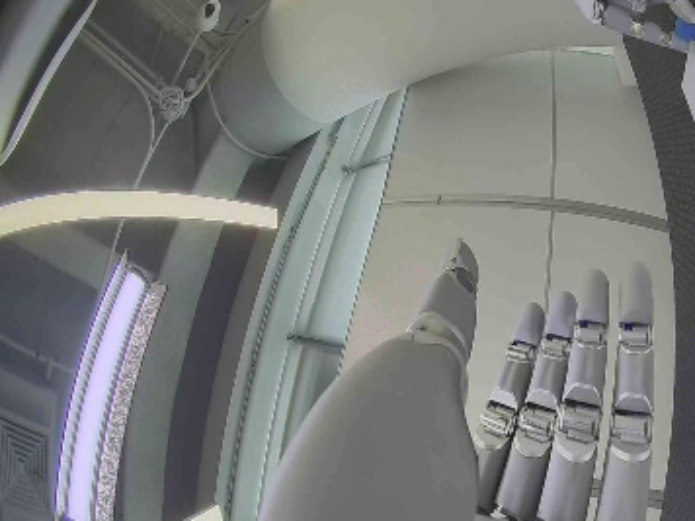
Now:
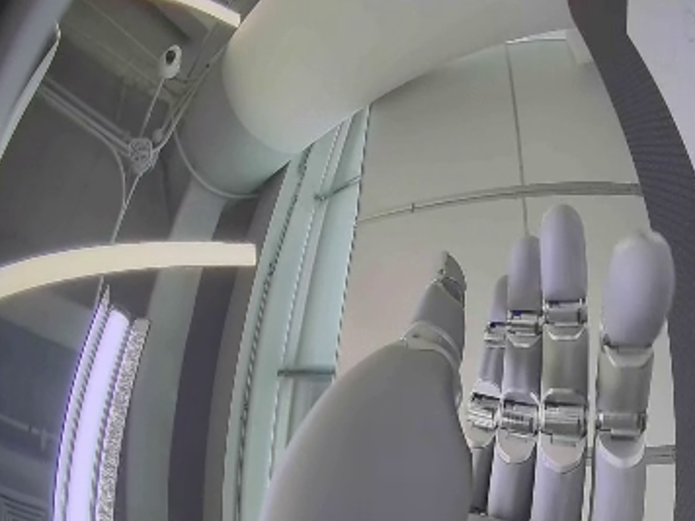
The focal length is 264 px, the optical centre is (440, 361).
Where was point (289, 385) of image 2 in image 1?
[298, 351]
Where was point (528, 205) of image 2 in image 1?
[555, 219]
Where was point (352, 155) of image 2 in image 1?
[384, 133]
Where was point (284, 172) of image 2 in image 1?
[314, 140]
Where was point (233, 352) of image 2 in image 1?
[246, 311]
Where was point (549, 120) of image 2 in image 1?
[587, 136]
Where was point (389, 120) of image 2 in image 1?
[425, 104]
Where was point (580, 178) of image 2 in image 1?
[611, 203]
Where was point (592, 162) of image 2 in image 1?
[625, 189]
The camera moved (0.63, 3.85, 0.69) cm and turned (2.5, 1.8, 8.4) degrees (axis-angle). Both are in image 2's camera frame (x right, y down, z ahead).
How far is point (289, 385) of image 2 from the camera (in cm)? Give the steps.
In image 1: (298, 351)
Lens distortion: too large to triangulate
Depth by eye ≈ 186.0 cm
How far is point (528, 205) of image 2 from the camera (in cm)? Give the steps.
In image 1: (555, 219)
Lens distortion: too large to triangulate
Depth by eye ≈ 103.4 cm
